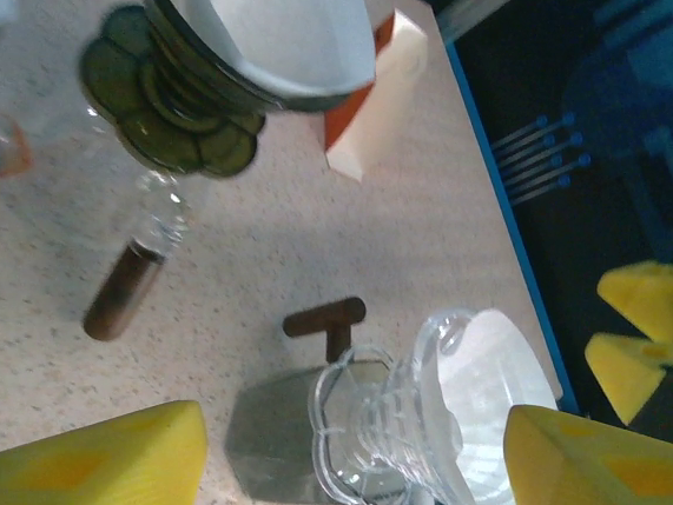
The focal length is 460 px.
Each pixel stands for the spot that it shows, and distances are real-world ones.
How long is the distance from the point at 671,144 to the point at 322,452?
679 millimetres

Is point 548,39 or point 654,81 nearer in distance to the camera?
point 654,81

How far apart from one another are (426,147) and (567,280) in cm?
33.1

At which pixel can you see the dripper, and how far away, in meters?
(442, 425), 0.185 meters

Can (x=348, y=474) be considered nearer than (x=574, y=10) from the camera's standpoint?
Yes

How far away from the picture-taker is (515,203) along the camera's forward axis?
2.623ft

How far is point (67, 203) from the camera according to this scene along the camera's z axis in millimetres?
292

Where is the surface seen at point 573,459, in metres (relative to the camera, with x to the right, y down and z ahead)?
(0.035, 0.031, 0.066)

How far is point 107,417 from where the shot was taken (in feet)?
0.871

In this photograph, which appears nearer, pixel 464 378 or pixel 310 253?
pixel 464 378

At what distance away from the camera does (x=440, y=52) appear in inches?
31.41

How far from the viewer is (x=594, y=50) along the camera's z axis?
70.7 centimetres

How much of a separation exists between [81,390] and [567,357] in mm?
714

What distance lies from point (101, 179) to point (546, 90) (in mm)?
714

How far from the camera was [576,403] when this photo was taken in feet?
2.369

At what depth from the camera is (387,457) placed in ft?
0.756

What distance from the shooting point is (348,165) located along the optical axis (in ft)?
1.610

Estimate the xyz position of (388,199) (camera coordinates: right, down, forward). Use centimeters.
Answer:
(6.1, -6.2, 53.5)
